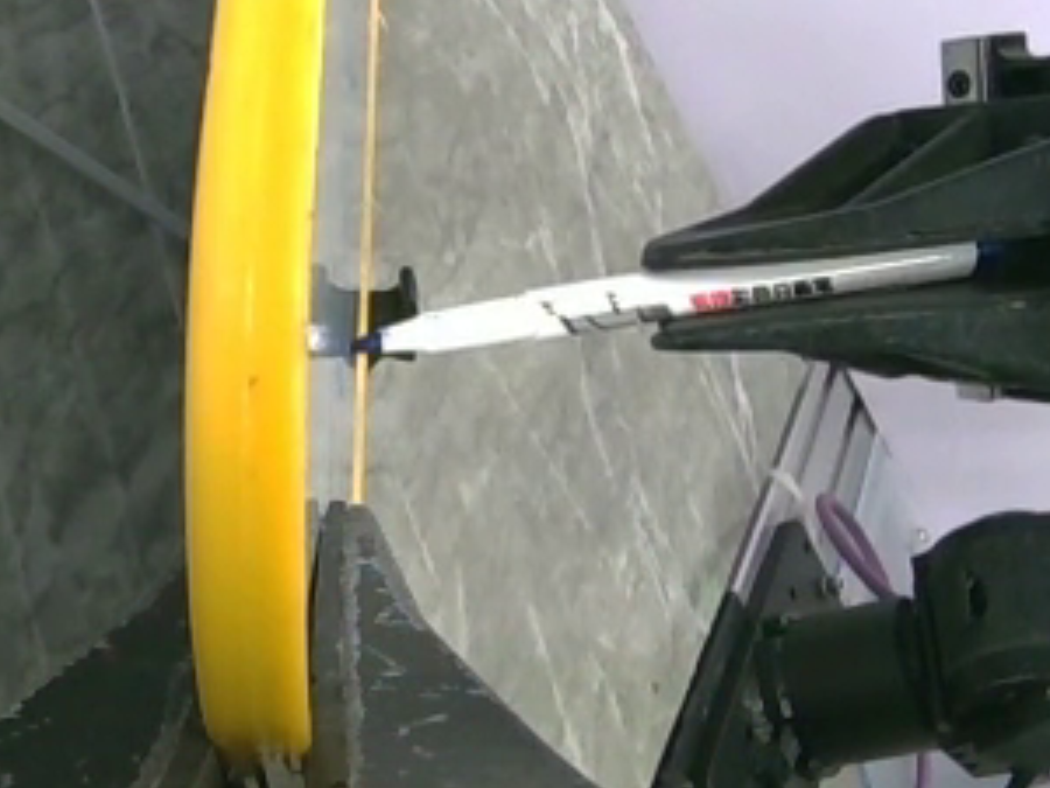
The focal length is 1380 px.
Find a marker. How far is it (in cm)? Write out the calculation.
Location: (635, 299)
Edge pixels: (357, 340), (980, 251)
Span in pixels = sqrt((980 - 357)**2 + (340 - 251)**2) = 629 px
Actual span ~ 12.3 cm
Depth = focal length * actual span / span in pixels = 1380 * 12.3 / 629 = 27.0 cm
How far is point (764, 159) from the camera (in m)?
0.778
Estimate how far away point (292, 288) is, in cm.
8.4
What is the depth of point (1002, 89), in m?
0.291
